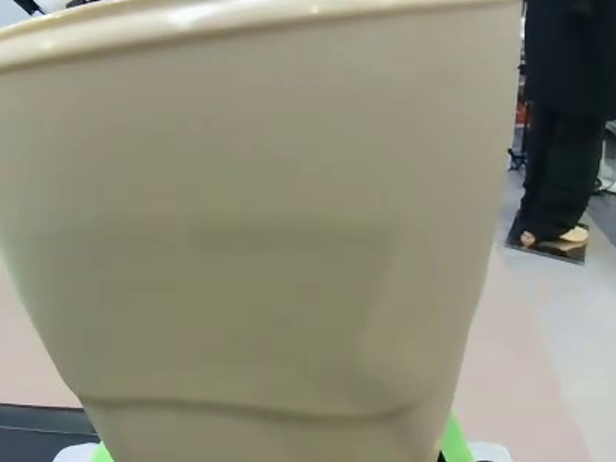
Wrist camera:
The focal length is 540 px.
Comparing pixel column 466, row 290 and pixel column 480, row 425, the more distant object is pixel column 480, row 425.
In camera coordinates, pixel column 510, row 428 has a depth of 33.7 cm.
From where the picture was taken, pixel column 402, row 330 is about 7.0 cm away.
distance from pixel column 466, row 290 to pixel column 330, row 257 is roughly 2.5 cm
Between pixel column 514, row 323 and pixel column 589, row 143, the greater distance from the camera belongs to pixel column 589, row 143.
